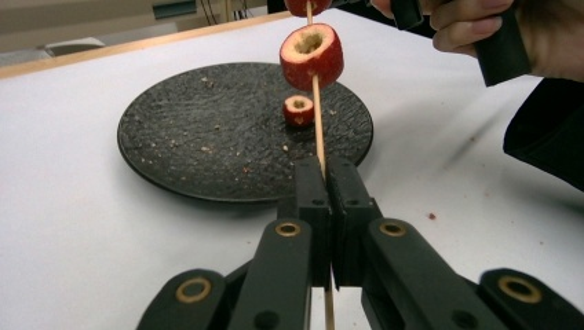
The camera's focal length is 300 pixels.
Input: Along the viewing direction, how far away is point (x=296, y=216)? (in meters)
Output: Approx. 0.081 m.
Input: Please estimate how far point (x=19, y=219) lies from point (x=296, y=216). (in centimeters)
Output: Approx. 20.9 cm.
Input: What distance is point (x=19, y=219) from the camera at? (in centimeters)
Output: Approx. 19.1 cm.
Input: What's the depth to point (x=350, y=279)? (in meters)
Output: Approx. 0.081 m.
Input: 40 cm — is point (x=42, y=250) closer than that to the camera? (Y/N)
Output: Y.
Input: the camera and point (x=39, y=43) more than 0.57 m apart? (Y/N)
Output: Y.
